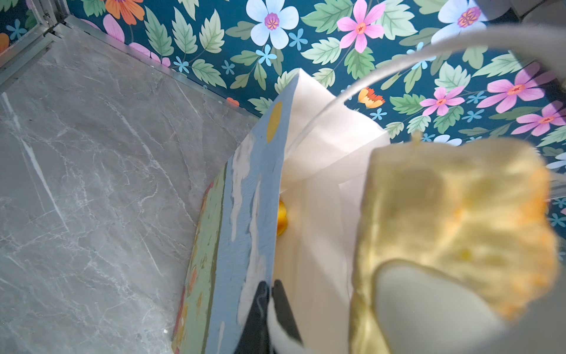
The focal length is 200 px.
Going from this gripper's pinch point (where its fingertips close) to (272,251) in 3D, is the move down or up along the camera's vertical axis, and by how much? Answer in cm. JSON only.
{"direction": "up", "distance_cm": 1.8}

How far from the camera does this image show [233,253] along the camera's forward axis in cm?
14.3

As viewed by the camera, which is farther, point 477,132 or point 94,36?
point 477,132

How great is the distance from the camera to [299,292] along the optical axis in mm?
220

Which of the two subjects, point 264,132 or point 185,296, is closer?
point 264,132

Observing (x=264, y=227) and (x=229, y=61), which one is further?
(x=229, y=61)

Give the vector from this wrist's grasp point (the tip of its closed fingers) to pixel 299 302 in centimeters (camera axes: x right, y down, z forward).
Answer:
(3.2, 7.6, 12.3)

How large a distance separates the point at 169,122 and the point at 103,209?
0.573ft

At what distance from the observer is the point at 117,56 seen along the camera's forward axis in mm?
368

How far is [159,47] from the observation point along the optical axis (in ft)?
1.30

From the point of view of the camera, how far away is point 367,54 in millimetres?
357

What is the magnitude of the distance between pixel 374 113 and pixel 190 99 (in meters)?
0.41

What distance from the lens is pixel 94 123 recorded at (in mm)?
312

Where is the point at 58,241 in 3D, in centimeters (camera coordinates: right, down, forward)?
(-26.9, 7.4, 24.7)

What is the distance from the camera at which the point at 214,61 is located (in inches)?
15.96

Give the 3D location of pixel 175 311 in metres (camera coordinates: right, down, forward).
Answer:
(-0.136, 0.175, 0.278)

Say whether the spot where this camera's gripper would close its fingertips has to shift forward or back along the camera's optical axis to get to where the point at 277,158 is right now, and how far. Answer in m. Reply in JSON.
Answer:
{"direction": "forward", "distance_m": 0.024}

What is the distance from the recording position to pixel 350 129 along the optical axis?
19.1cm

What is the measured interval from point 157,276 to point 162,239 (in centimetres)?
4.8

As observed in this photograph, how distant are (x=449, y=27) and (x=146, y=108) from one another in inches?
20.54

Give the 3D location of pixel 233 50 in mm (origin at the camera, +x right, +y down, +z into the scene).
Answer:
(-75, -234, 383)

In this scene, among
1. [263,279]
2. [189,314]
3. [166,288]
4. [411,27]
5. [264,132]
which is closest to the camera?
[263,279]

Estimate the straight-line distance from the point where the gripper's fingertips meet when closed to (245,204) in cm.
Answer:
6.3

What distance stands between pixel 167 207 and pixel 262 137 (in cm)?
24.8

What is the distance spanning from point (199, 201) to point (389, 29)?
0.42m

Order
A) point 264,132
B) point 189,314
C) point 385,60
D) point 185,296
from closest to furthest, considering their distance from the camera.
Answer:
point 264,132 < point 189,314 < point 185,296 < point 385,60

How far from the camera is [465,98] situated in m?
0.40
